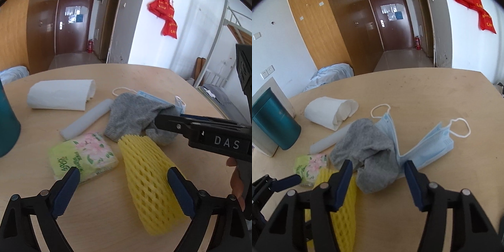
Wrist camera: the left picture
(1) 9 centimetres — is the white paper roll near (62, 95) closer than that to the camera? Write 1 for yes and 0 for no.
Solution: 0
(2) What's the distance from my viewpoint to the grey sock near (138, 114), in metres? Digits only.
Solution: 0.170
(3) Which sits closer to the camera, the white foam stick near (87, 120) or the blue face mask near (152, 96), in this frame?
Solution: white foam stick
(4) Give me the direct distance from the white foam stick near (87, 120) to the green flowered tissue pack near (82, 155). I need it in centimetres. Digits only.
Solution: 6.4
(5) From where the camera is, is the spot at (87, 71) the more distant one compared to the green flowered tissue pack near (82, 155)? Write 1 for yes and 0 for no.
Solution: 1
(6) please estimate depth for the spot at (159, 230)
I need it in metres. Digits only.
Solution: 0.071
